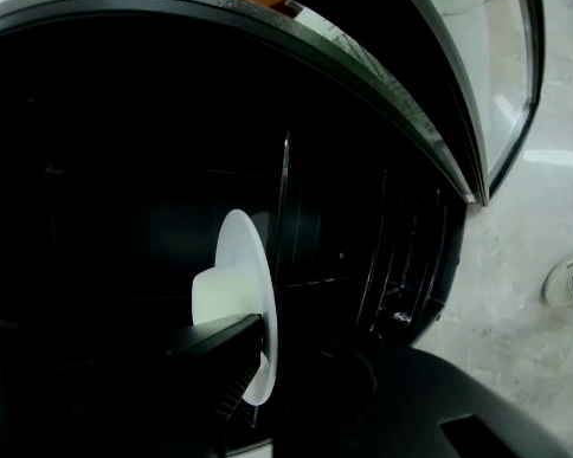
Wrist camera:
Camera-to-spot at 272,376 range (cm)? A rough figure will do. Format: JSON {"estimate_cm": 9}
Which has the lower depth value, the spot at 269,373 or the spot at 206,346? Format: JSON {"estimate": "spot at 206,346"}
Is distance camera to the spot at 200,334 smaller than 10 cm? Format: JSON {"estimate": true}
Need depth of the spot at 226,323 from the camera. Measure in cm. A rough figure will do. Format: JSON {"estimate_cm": 8}
